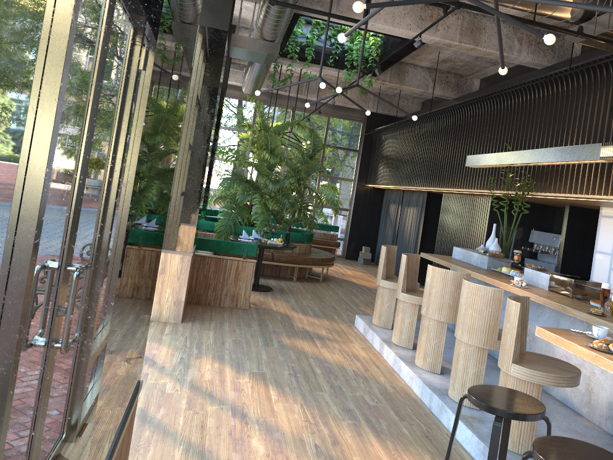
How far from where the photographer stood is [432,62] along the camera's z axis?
10107 millimetres

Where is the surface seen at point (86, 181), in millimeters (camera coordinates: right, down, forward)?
(-490, -111, 1275)

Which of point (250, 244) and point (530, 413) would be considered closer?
point (530, 413)

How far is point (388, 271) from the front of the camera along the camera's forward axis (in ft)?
23.1

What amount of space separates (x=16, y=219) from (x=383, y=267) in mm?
5692

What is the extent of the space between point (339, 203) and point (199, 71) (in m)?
9.08

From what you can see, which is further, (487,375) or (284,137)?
(284,137)

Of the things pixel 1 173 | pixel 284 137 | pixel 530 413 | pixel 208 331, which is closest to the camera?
pixel 1 173

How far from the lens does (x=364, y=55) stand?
384 inches

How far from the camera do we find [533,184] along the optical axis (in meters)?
6.53

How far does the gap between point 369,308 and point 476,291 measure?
430cm

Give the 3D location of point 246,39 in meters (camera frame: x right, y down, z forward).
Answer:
(-0.79, -2.46, 7.01)

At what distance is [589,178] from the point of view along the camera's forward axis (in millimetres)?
5620

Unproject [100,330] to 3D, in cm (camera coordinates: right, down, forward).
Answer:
(-46, 22, 131)

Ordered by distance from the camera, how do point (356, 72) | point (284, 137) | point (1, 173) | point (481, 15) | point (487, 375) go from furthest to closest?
point (284, 137)
point (356, 72)
point (481, 15)
point (487, 375)
point (1, 173)

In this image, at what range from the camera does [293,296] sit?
8.66 metres

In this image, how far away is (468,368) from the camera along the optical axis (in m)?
4.38

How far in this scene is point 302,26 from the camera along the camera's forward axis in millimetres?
9262

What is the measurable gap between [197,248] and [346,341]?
2.29 meters

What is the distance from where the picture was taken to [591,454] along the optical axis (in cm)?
236

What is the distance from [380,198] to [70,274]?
45.1ft

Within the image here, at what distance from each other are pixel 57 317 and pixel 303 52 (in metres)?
9.17

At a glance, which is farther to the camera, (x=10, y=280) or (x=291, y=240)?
(x=291, y=240)
